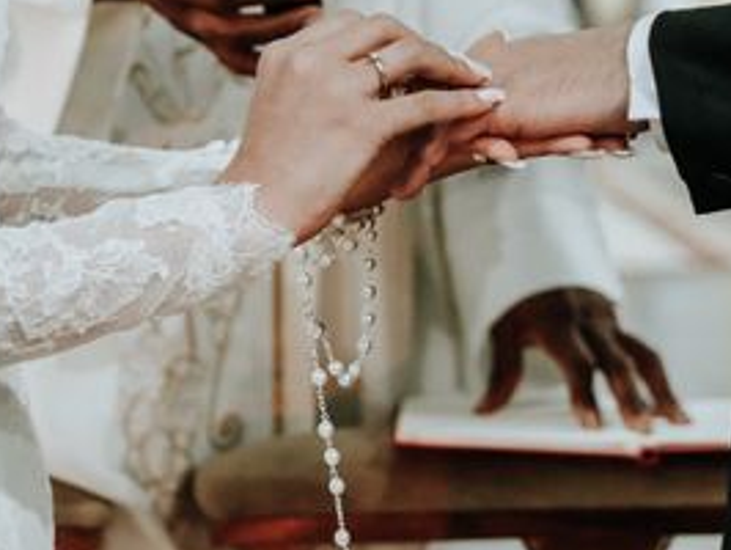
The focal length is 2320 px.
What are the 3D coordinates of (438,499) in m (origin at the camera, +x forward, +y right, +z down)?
(2.58, 0.08, 0.25)

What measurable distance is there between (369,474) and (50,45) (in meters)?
0.64

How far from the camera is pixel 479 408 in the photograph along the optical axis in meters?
2.85

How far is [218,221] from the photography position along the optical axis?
1.70m

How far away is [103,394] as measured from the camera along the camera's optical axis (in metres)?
2.98

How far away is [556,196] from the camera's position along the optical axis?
294 centimetres

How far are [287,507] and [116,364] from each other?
45 centimetres

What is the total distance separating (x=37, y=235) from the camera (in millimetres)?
1655

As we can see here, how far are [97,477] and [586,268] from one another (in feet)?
2.19

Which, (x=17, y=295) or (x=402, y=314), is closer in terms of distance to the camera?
(x=17, y=295)

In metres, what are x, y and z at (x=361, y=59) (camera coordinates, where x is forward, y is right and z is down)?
(1.78, 0.00, -0.17)

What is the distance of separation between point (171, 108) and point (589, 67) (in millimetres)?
1326

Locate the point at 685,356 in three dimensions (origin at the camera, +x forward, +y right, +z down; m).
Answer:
(5.91, 0.82, 0.21)

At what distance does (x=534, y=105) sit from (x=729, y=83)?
10.0 inches

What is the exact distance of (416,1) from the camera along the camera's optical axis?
3.09 meters

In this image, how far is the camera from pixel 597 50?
5.77 ft

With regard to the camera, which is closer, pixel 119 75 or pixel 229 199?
pixel 229 199

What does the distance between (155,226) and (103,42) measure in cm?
126

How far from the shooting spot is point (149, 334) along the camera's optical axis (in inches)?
119

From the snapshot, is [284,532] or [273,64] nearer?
[273,64]

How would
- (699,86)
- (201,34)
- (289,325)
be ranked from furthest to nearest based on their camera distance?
(289,325), (201,34), (699,86)

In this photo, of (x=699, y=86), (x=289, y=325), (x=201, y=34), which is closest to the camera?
(x=699, y=86)

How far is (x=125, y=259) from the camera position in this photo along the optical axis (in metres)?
1.66
